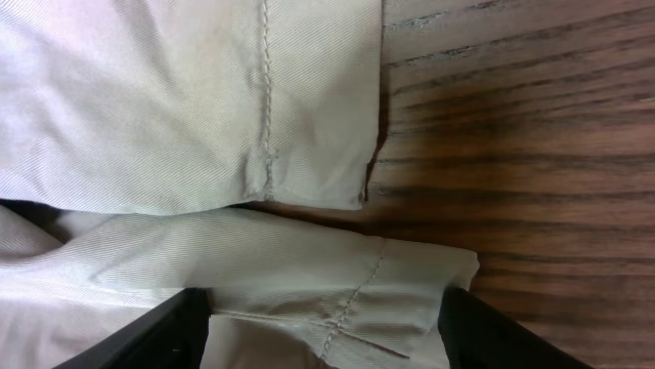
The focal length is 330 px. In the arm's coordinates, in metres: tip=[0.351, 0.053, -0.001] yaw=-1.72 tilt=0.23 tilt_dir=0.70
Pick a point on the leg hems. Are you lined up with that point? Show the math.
Leg hems: pixel (318, 154)
Going straight down, the gripper lands at: (327, 292)
Offset right in the image ≈ -0.004 m
Offset up in the image ≈ 0.042 m
Image right, in the arm's axes = (cos(yaw), sin(yaw)) = (cos(-1.72), sin(-1.72)) = (-0.149, -0.989)
Image up, in the arm's axes = (-sin(yaw), cos(yaw)) = (0.989, -0.149)
Move = offset right · image right + offset up · image up = -0.004 · (-0.149, -0.989) + 0.042 · (0.989, -0.149) = (0.042, -0.002) m
Target = tip + move = (0.351, 0.053) + (0.042, -0.002) = (0.393, 0.051) m
Length of the move = √(0.042² + (-0.002)²) = 0.042 m
Lined up (within 0.02 m)? 0.042 ≥ 0.02, so no
